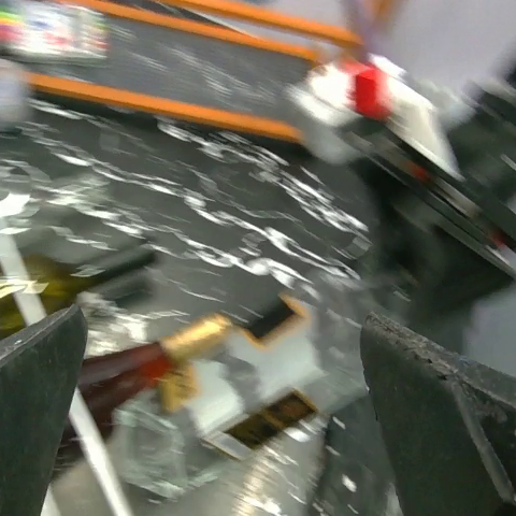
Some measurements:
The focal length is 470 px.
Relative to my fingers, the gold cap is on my left.
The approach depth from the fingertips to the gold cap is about 11.2 cm.
